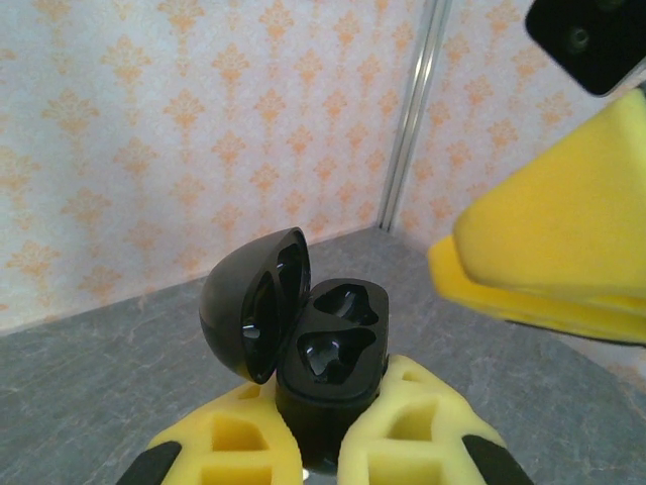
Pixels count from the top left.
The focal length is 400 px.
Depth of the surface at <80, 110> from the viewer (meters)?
0.481 m.
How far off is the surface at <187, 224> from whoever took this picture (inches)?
25.6 in.
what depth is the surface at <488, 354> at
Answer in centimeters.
62.5 cm.
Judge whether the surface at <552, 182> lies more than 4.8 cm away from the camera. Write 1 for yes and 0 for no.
1
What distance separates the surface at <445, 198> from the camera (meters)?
0.851 m.
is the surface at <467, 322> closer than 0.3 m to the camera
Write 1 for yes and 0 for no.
0
